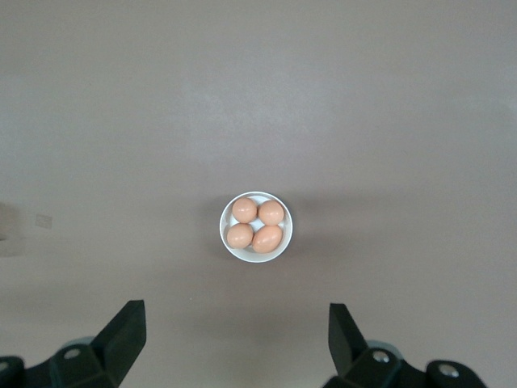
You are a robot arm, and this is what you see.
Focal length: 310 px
For the fingertips to be even with the egg at (268, 238), the arm must advance 339 mm.
The off-center distance of the egg at (268, 238) from the gripper centerline is 27 mm right.
